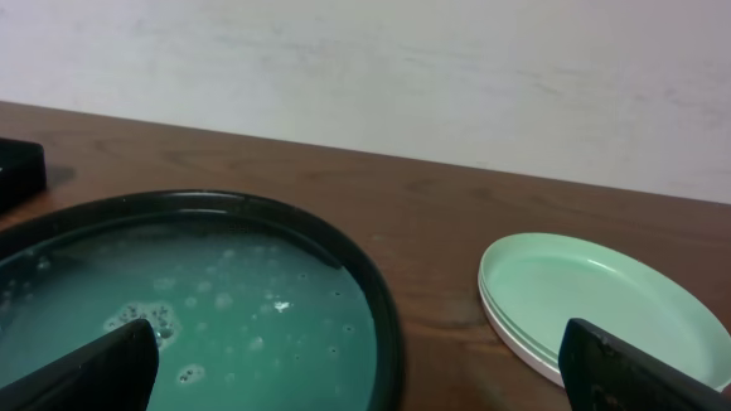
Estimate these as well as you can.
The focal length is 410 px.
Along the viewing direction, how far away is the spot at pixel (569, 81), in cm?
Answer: 54.8
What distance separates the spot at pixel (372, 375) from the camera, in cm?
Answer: 28.3
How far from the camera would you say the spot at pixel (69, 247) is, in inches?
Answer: 14.0
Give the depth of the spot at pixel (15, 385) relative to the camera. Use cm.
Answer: 6.3
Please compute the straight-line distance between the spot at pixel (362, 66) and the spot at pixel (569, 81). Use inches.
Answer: 10.9
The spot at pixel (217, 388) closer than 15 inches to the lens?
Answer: yes
